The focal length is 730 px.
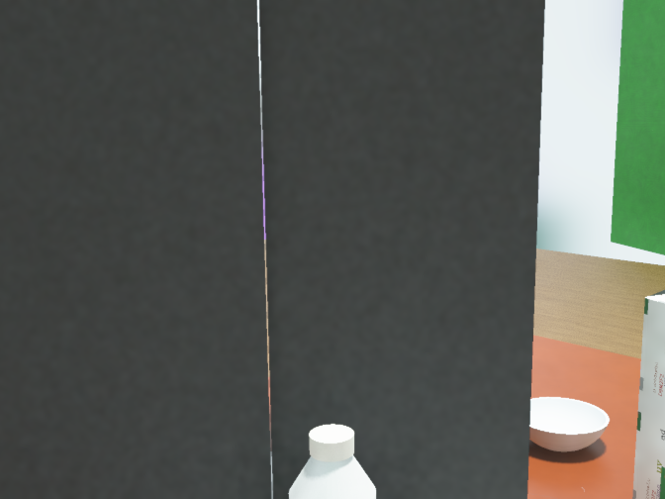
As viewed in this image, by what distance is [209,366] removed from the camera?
525 millimetres

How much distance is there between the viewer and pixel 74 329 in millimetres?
509

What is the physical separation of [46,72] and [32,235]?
106 mm

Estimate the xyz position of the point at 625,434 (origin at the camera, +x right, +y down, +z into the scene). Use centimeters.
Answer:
(32.6, 20.5, 80.0)

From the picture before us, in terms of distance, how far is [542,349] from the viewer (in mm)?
1100

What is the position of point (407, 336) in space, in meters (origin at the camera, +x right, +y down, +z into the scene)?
(0.055, 0.064, 0.540)

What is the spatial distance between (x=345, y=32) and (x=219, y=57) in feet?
0.285

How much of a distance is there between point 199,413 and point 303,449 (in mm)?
82

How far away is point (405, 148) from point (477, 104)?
6.0 cm

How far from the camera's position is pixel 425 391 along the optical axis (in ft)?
1.799

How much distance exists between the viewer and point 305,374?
1.769 ft

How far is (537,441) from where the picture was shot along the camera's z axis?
2.473 feet

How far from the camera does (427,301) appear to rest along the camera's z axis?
1.760 ft

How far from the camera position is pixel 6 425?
1.689 ft

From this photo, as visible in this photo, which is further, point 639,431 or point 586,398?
point 586,398

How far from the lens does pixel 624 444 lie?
0.775 meters

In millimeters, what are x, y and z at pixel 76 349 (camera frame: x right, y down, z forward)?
(-174, 68, 512)

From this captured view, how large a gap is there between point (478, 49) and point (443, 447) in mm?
295

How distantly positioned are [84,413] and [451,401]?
0.865 ft
